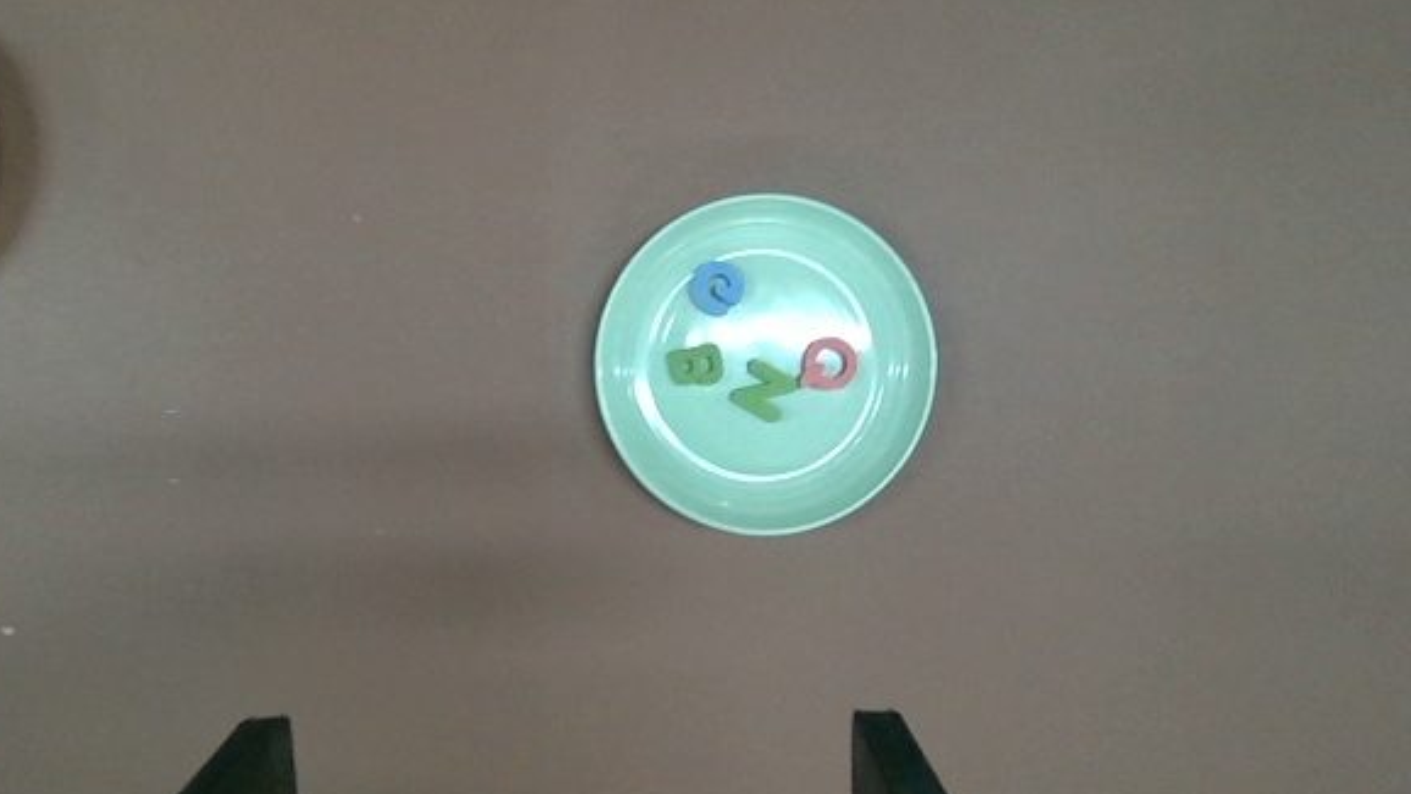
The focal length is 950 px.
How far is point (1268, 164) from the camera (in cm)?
56.7
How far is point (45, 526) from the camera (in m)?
0.579
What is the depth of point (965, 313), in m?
0.571
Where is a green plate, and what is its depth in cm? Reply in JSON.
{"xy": [765, 482], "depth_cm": 56.6}
